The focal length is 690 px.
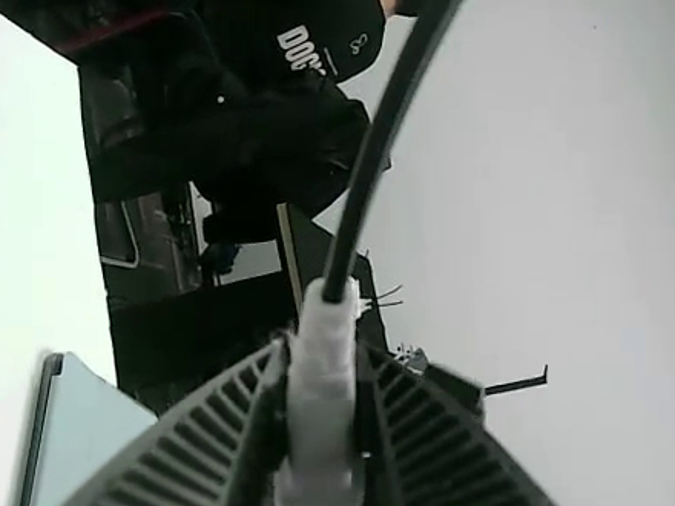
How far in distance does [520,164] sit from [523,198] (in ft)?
0.42

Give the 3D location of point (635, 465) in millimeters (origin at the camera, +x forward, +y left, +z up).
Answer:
(2368, -1014, -721)

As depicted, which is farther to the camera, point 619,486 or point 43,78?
point 619,486

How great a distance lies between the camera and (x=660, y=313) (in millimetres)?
2405

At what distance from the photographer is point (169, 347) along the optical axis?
73.05 inches

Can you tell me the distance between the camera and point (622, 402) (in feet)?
7.86

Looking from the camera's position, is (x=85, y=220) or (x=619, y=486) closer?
(x=85, y=220)

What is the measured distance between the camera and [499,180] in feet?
8.41

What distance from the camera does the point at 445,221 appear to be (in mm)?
2587

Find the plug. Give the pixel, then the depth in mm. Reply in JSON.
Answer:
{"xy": [322, 430], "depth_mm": 116}

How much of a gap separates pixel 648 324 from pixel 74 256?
216.1cm

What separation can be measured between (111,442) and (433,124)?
6.986 ft

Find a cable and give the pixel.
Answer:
[413, 62]

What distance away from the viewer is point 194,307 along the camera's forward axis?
1.85 m

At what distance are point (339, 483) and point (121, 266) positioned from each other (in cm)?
224.2

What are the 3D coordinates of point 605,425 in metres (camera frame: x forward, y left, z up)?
(2.399, -0.923, -0.594)

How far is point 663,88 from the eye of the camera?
2494mm

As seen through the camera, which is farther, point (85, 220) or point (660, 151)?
point (660, 151)

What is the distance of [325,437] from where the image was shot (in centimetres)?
11.6
